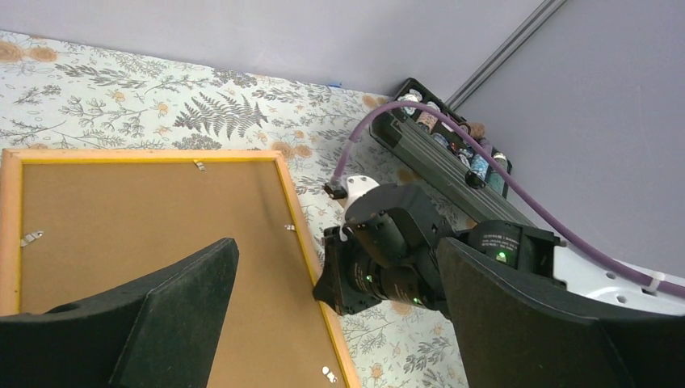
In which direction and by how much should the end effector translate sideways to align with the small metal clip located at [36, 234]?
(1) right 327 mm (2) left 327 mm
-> (2)
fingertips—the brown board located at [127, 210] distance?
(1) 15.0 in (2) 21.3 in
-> (1)
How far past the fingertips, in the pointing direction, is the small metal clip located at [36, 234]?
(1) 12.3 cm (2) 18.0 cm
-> (1)
